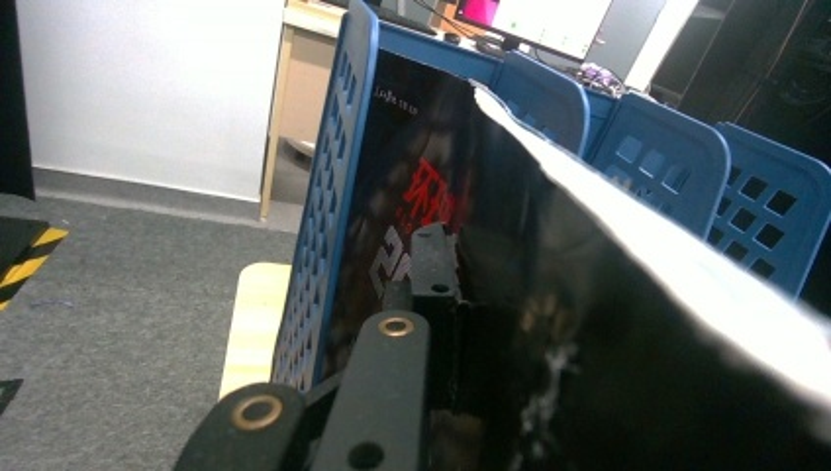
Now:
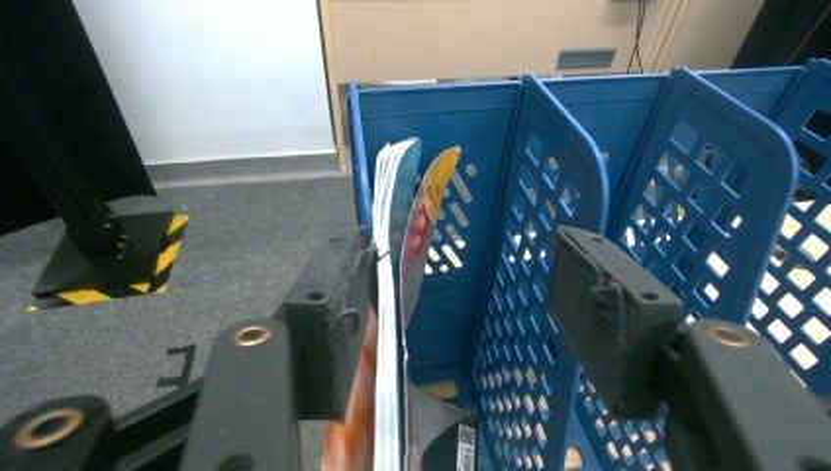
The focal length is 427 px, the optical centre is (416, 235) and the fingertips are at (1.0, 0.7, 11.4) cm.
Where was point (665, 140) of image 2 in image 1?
[611, 155]
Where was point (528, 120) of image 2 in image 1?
[505, 92]
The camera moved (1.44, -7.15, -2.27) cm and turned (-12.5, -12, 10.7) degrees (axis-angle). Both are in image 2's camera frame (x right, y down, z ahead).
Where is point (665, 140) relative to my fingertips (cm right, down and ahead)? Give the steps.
In image 1: (611, 155)
Lens distortion: small
With the camera's turn undone = (611, 155) rotated by (12.5, 12, -10.7) degrees = (722, -19)
Shift in y = -19 − 140 = -159 px
Pixels from centre = -19 − 235 = -254 px
Depth = (focal length × move down − pixels from centre × move ahead) ÷ shift = (427 × (-7.15) − (-254) × (-2.27)) ÷ (-159) = (-3053.05 − 576.58) ÷ (-159) = -3629.63 ÷ (-159) = 22.8 cm
Right of the camera = (x − centre x) × depth ÷ focal length = (665 − 416) × 22.8 ÷ 427 = 13.3 cm
Down from the camera = (y − centre y) × depth ÷ focal length = (140 − 235) × 22.8 ÷ 427 = -5.1 cm
Offset = (right, down, depth) − fingertips = (13.3, -5.1, 22.8) − (1.0, 0.7, 11.4) = (12.3, -5.8, 11.4) cm
Is that point where the fingertips would close? no
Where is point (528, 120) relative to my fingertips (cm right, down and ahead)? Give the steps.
In image 1: (505, 92)
Lens distortion: small
With the camera's turn undone = (505, 92) rotated by (12.5, 12, -10.7) degrees = (576, -63)
Shift in y = -63 − 120 = -183 px
Pixels from centre = -63 − 235 = -298 px
Depth = (focal length × move down − pixels from centre × move ahead) ÷ shift = (427 × (-7.15) − (-298) × (-2.27)) ÷ (-183) = (-3053.05 − 676.46) ÷ (-183) = -3729.51 ÷ (-183) = 20.4 cm
Right of the camera = (x − centre x) × depth ÷ focal length = (528 − 416) × 20.4 ÷ 427 = 5.4 cm
Down from the camera = (y − centre y) × depth ÷ focal length = (120 − 235) × 20.4 ÷ 427 = -5.5 cm
Offset = (right, down, depth) − fingertips = (5.4, -5.5, 20.4) − (1.0, 0.7, 11.4) = (4.4, -6.2, 9.0) cm
Is that point where the fingertips would close? no
